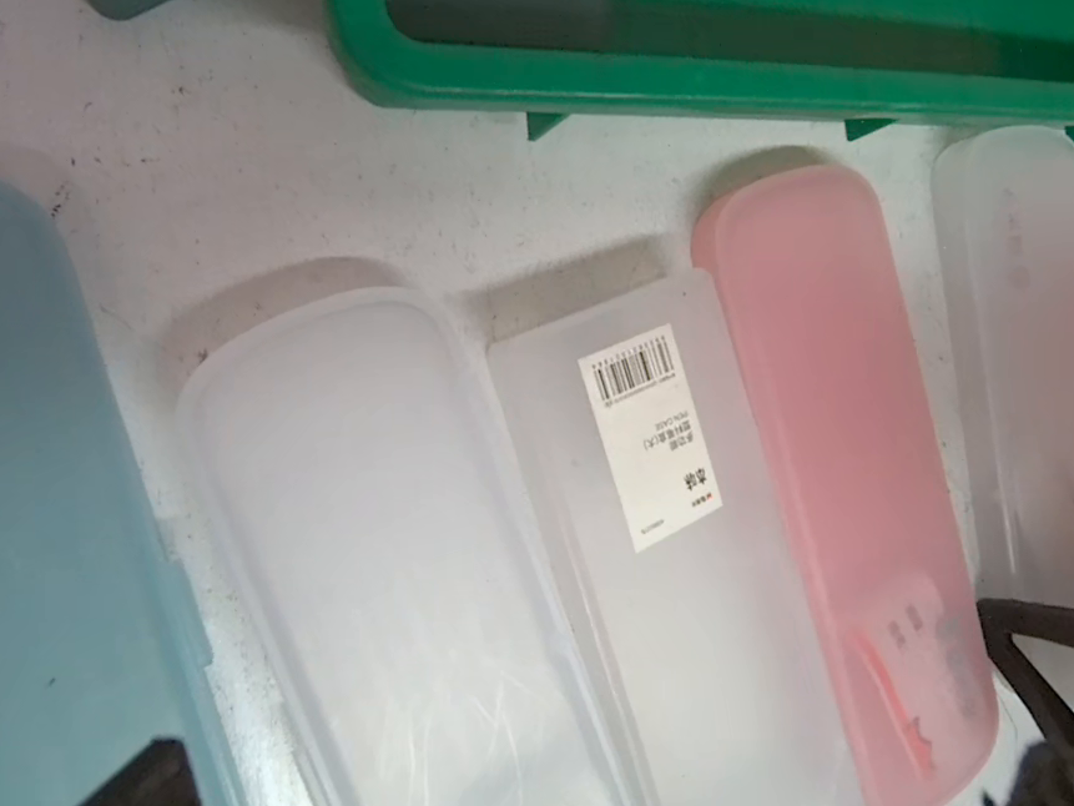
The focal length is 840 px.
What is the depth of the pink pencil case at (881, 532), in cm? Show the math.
Actual size ≈ 21.4 cm
Edges: (770, 177), (962, 790)
Size in pixels = √((962 − 770)² + (790 − 177)²) = 642 px
Distance = focal length × actual size ÷ size in pixels = 840 × 21.4 ÷ 642 = 28.0 cm
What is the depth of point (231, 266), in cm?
22.2
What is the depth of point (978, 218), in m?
0.335
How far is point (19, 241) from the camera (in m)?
0.188
